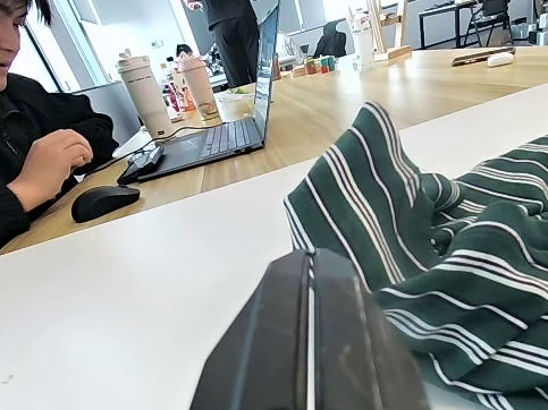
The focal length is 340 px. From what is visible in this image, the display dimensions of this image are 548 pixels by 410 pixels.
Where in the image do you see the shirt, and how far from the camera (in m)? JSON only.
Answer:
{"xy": [495, 258], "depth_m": 0.134}

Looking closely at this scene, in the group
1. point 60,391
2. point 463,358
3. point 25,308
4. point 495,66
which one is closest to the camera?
point 463,358

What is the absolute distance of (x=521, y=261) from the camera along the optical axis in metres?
0.136

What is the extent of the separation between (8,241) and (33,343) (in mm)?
324

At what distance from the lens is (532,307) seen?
0.403 feet

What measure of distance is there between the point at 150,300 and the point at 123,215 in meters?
0.241

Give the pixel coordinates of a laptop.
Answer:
(217, 133)

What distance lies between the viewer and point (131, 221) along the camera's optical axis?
41.6 centimetres

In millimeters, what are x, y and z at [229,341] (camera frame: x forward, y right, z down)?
(62, -8, 25)

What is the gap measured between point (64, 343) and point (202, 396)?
0.249 m

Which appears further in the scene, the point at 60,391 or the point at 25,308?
the point at 25,308

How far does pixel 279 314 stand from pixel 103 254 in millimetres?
346

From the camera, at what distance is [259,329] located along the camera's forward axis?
0.207 ft

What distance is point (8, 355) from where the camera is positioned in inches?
10.08

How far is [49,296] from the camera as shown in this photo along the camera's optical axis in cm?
31.6

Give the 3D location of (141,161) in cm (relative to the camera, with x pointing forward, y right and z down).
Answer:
(67.6, -25.0, -8.1)

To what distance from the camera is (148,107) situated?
0.853 m

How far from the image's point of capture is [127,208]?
1.656 ft

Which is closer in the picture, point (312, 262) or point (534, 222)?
point (312, 262)
